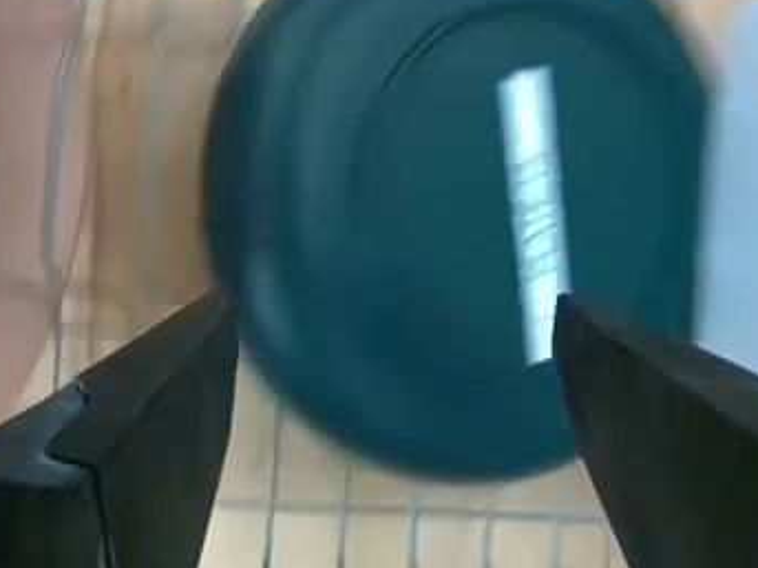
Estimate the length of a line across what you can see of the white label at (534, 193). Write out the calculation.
True size ≈ 8.9 cm
Edges: (523, 69), (550, 355)
Apparent size = √((550 − 523)² + (355 − 69)²) = 287 px
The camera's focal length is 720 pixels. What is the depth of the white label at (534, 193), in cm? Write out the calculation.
Depth = focal length × true size ÷ apparent size = 720 × 8.9 ÷ 287 = 22.3 cm
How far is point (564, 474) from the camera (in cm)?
28.8
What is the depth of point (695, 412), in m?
0.072
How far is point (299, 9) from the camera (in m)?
0.217
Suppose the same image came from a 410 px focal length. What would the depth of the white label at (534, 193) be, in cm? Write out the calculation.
Depth = focal length × true size ÷ apparent size = 410 × 8.9 ÷ 287 = 12.7 cm
